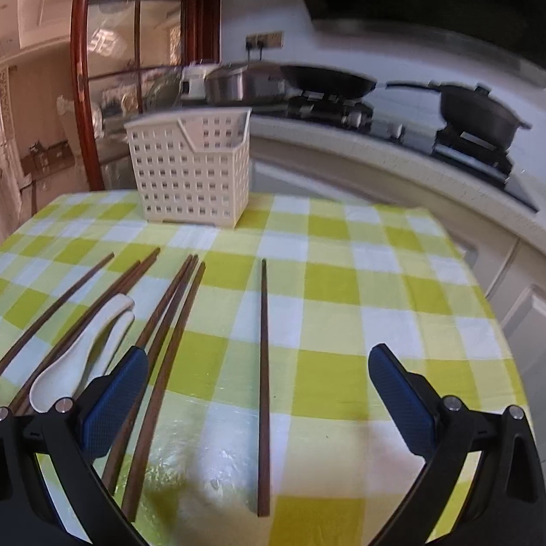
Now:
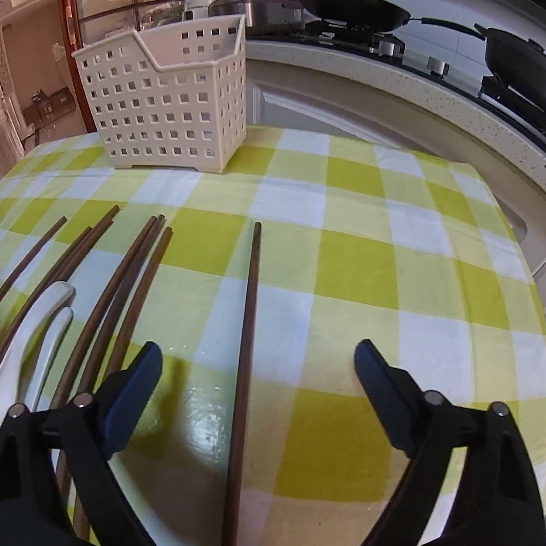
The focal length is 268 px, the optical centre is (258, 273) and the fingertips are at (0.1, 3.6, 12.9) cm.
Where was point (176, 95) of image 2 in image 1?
[205, 170]
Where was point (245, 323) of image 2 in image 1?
[262, 318]
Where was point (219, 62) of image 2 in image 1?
[237, 149]
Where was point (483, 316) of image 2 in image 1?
[427, 307]
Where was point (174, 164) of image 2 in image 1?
[198, 220]
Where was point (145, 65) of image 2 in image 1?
[183, 146]
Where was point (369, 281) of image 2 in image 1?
[339, 290]
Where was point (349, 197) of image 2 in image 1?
[325, 242]
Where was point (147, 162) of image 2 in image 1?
[177, 218]
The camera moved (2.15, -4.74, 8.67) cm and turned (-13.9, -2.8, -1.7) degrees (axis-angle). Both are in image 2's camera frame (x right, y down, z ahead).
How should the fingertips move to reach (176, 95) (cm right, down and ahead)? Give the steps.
Same point in image 1: (205, 170)
Lens distortion: too large to triangulate
Depth ~ 17.3 cm
Right of the camera ~ -6.6 cm
Down from the camera ~ -14.4 cm
From the fingertips = (right, down, depth) - fingertips = (-6.6, -14.4, 17.3) - (0.1, 3.6, 12.9) = (-6.7, -18.0, 4.4) cm
Would closing now pinch that exact spot? no
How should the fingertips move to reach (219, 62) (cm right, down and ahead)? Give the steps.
Same point in image 1: (237, 149)
Lens distortion: too large to triangulate
Depth ~ 15.1 cm
Right of the camera ~ -2.9 cm
Down from the camera ~ -15.7 cm
From the fingertips = (right, down, depth) - fingertips = (-2.9, -15.7, 15.1) - (0.1, 3.6, 12.9) = (-3.0, -19.3, 2.2) cm
Would closing now pinch that exact spot? no
